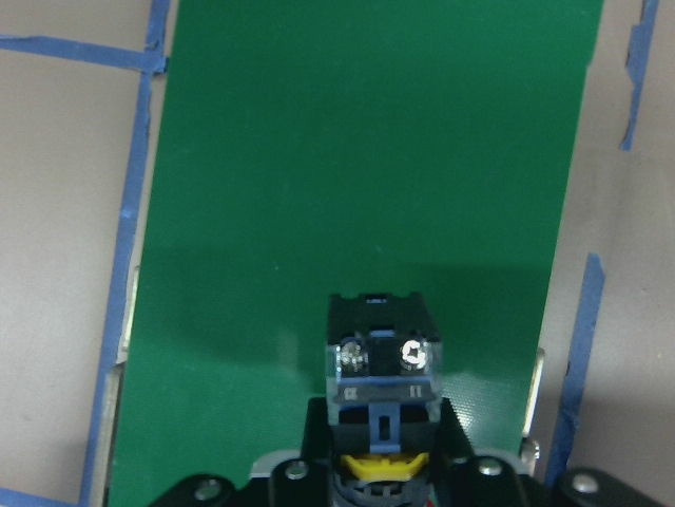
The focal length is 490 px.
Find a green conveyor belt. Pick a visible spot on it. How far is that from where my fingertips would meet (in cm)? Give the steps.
Where the fingertips would meet: pixel (378, 430), depth ~ 16.0 cm
Green conveyor belt: pixel (354, 147), depth ~ 19.1 cm
Ahead = object depth - fingertip depth = 19.1 - 16.0 = 3.1 cm
Right of the fingertips ~ -0.7 cm
Down from the fingertips ~ -10.0 cm
Straight-line distance = sqrt(ahead**2 + right**2 + down**2) = sqrt(3.1**2 + (-0.7)**2 + (-10.0)**2) = 10.5 cm
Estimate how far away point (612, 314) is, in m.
0.254
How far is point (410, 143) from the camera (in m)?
0.189
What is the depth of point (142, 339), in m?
0.197
